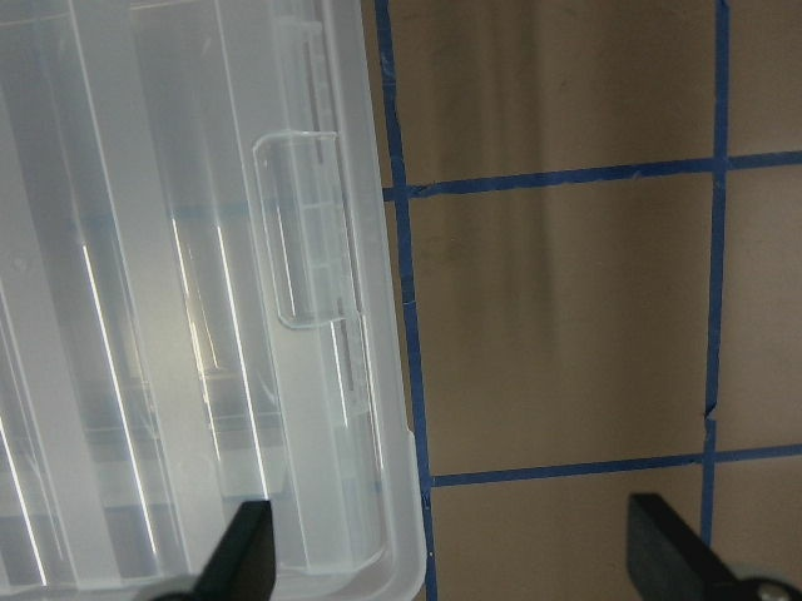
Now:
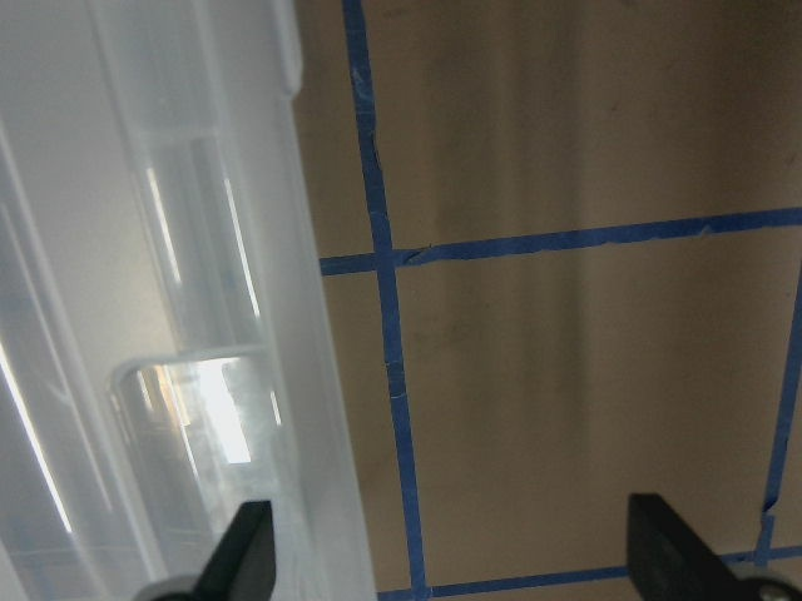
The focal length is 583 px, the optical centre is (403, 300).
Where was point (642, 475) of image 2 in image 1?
[602, 378]
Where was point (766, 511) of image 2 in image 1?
[708, 415]
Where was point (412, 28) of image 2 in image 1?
[422, 27]
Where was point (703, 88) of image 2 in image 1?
[626, 70]
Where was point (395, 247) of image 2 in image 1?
[408, 183]
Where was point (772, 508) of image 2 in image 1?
[712, 413]
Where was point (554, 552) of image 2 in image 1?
[534, 448]
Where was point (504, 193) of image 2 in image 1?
[487, 144]
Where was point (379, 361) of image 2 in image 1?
[395, 273]
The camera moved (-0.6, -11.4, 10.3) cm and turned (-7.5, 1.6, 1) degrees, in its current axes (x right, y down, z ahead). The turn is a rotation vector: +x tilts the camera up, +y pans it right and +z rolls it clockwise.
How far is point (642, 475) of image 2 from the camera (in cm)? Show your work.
Match in image 1: (602, 378)
Lens distortion: small
With the camera's turn undone = (602, 378) rotated by (7.5, -1.6, -1) degrees = (583, 298)
Shift in y = 298 - 475 = -177 px
Pixels from centre = 298 - 300 = -2 px
Depth = (focal length · move down - pixels from centre · move ahead) / shift = (583 · (-11.4) - (-2) · 10.3) / (-177) = (-6646.2 - (-20.6)) / (-177) = -6625.6 / (-177) = 37.4 cm
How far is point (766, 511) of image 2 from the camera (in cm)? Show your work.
Match in image 1: (708, 415)
Lens distortion: small
With the camera's turn undone = (708, 415) rotated by (7.5, -1.6, -1) degrees = (684, 331)
Shift in y = 331 - 511 = -180 px
Pixels from centre = 331 - 300 = 31 px
Depth = (focal length · move down - pixels from centre · move ahead) / shift = (583 · (-11.4) - 31 · 10.3) / (-180) = (-6646.2 - 319.3) / (-180) = -6965.5 / (-180) = 38.7 cm
